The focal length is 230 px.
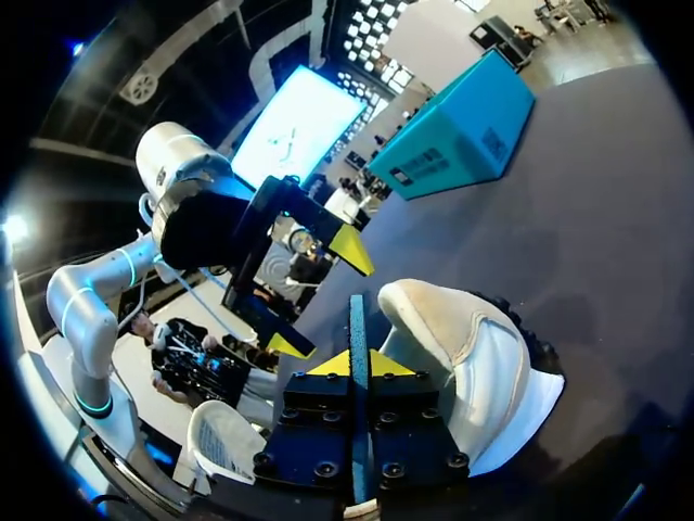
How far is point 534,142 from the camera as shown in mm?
240

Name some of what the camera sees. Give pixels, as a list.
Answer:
- thin dark strip (357, 327)

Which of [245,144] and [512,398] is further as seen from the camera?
[245,144]

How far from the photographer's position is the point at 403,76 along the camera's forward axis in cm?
485.8

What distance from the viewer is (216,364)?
1.096 m

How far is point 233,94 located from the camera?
11.581 feet

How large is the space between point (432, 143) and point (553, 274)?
27.8cm

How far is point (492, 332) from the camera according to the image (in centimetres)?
8.2

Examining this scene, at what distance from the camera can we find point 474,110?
9.82 inches

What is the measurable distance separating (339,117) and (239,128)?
4995 mm

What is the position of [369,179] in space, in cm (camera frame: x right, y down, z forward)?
(15.1, -186.7, 464.6)

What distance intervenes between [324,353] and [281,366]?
30.8 cm

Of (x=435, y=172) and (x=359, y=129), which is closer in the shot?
(x=435, y=172)

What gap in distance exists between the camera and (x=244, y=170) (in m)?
1.554

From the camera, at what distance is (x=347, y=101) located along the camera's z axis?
129.5 cm

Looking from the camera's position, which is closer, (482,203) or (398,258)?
(482,203)

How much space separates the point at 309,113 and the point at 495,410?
178.1 cm

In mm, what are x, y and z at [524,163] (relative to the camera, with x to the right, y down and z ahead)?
(234, -150, 244)
